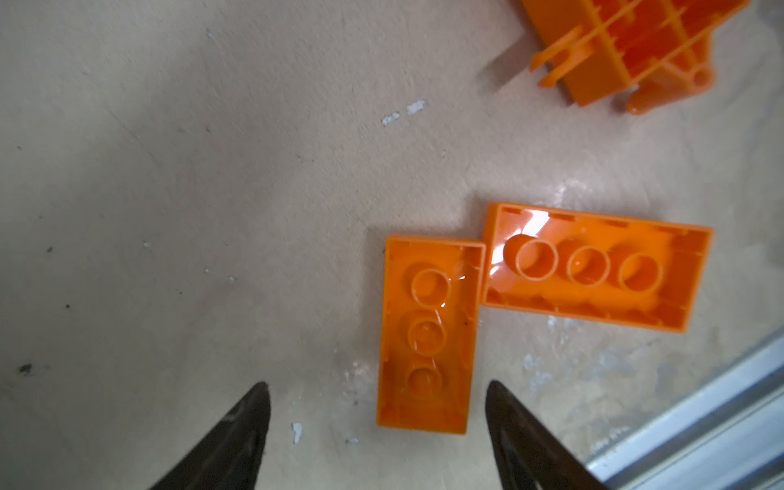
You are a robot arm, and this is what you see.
### What is the true length of the upside-down orange brick, not its size in pixels (cm)? A rough figure will do. Don't use digits.
six centimetres

### Grasp planning: width of the upside-down orange brick (cm)? A rough figure will do. Don't use digits.
three centimetres

### From the camera, how far is the upside-down orange brick (cm)? A rough figure will do. Don't use digits.
ten centimetres

